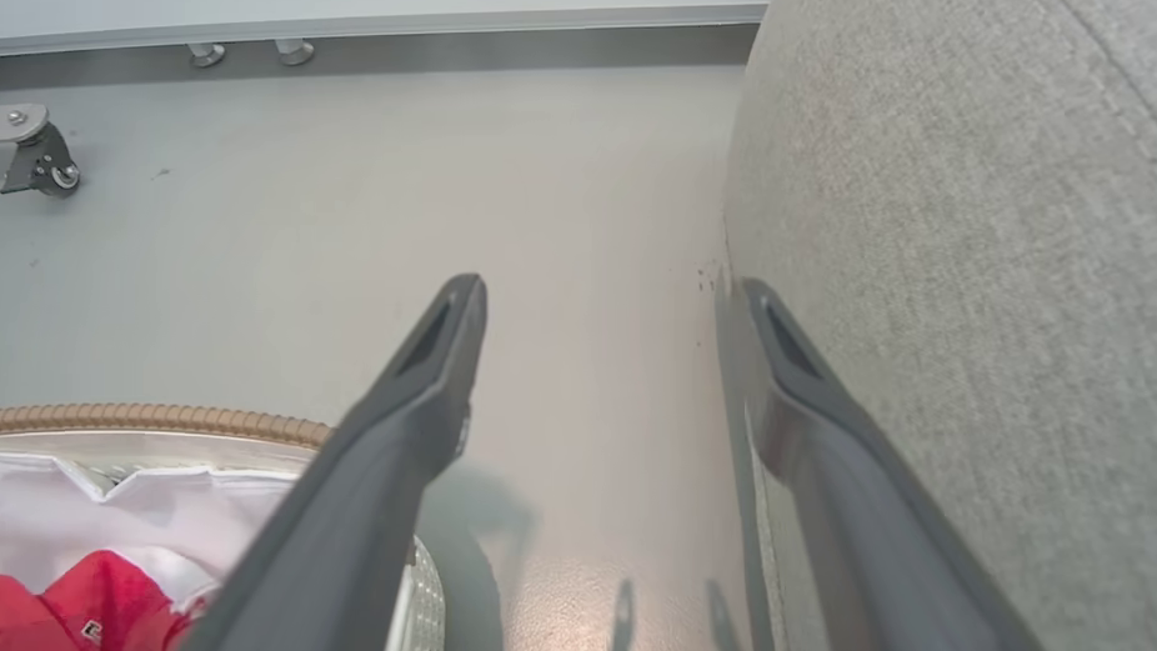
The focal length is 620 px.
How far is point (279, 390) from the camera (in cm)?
44.0
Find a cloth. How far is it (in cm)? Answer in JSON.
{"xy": [76, 641], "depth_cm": 25.1}
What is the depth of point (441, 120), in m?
0.599
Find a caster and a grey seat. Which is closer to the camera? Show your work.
Caster: at (43, 169), depth: about 54.1 cm
Grey seat: at (1053, 213), depth: about 11.9 cm
Comparison: 11.9 < 54.1
Answer: grey seat
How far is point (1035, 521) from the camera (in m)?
0.106
